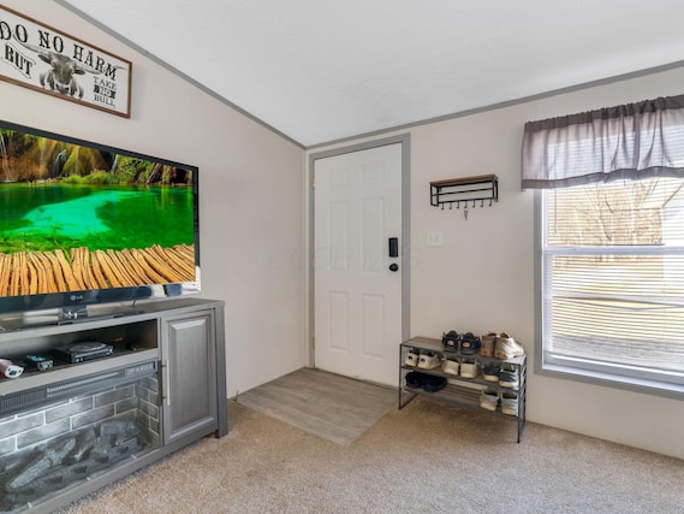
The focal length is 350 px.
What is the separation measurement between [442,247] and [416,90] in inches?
45.3

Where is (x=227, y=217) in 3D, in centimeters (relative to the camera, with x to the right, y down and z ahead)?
(-89, -31, 272)

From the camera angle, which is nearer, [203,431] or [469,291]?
[203,431]

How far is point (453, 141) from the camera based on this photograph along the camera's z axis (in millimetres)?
2660

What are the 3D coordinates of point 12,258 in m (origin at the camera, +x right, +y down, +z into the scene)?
(-1.49, 0.01, 1.58)

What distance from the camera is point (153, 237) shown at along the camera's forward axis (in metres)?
2.11

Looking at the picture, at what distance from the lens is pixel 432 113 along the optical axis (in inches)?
106

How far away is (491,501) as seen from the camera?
163cm

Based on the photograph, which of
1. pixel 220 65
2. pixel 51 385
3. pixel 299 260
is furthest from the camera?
pixel 299 260

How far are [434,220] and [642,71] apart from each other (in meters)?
1.48

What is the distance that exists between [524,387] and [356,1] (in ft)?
8.25

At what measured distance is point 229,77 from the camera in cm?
244

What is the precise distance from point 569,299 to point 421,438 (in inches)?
52.4

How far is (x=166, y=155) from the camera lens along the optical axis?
2356mm

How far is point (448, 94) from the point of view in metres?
2.42

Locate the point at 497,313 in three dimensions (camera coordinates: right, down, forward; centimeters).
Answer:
(111, 40, 249)

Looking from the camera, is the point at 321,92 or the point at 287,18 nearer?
the point at 287,18

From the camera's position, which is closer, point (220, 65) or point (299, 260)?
point (220, 65)

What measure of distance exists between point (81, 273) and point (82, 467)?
96 cm

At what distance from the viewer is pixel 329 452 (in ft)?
6.65

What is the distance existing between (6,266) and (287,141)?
7.51ft

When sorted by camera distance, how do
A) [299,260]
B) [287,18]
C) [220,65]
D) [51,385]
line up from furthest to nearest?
[299,260]
[220,65]
[287,18]
[51,385]

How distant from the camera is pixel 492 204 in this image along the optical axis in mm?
2496
